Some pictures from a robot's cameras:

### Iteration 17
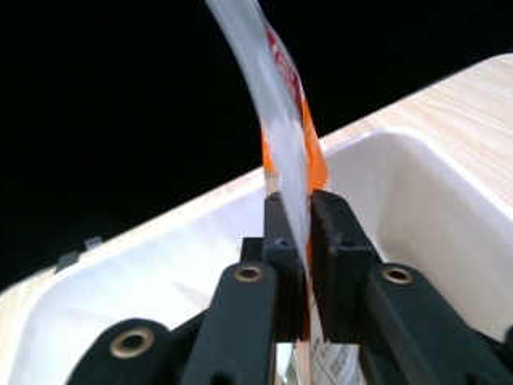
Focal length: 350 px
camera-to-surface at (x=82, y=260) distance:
202 mm
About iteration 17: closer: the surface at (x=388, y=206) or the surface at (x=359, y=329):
the surface at (x=359, y=329)

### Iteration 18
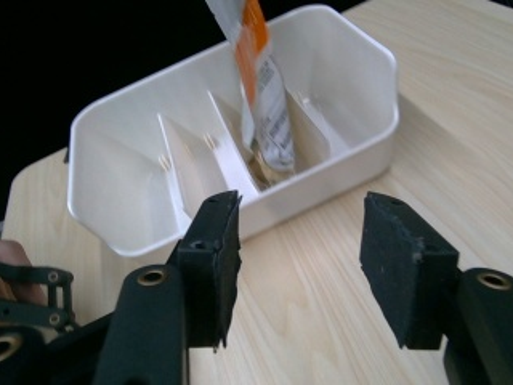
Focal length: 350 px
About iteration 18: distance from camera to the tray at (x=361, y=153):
240 mm
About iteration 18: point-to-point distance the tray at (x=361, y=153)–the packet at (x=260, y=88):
83 mm
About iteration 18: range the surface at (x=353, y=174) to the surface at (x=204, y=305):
206 mm
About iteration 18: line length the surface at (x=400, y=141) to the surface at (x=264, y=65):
137 mm
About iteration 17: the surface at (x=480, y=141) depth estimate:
283 mm
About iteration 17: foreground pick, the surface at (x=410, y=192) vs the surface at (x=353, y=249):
the surface at (x=353, y=249)
